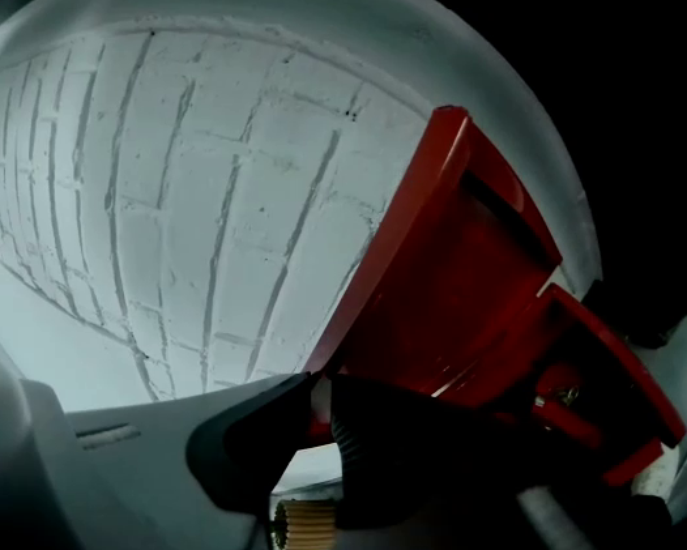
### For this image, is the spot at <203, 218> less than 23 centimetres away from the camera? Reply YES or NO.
YES.

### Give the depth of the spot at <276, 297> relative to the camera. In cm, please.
17.2 centimetres.

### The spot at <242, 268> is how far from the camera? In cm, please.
15.5 centimetres.

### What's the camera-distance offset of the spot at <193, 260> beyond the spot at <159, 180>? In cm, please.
3.6 centimetres.

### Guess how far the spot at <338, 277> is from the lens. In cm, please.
16.9 centimetres.

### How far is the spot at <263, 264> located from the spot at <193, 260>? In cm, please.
6.4 centimetres.

